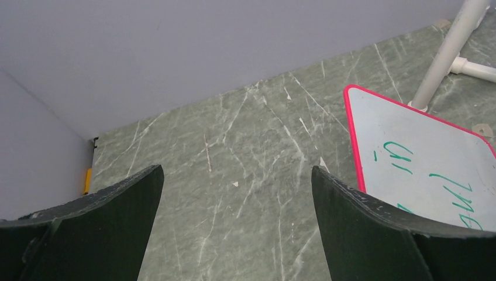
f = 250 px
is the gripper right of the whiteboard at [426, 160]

No

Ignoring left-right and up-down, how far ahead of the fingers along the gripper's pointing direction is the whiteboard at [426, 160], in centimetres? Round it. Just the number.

12

